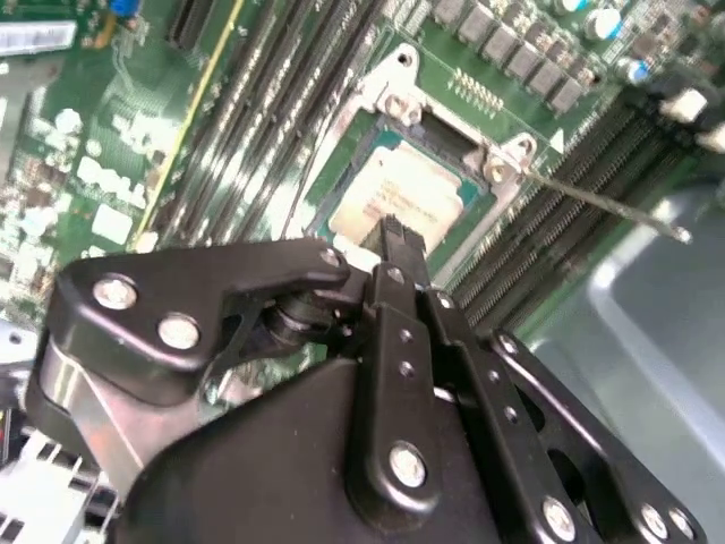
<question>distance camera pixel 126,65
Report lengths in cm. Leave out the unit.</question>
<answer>15.4</answer>
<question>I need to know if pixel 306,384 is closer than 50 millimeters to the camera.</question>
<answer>no</answer>
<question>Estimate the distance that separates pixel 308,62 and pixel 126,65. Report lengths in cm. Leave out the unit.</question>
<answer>6.4</answer>
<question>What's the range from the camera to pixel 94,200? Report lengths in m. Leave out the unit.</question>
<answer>0.178</answer>
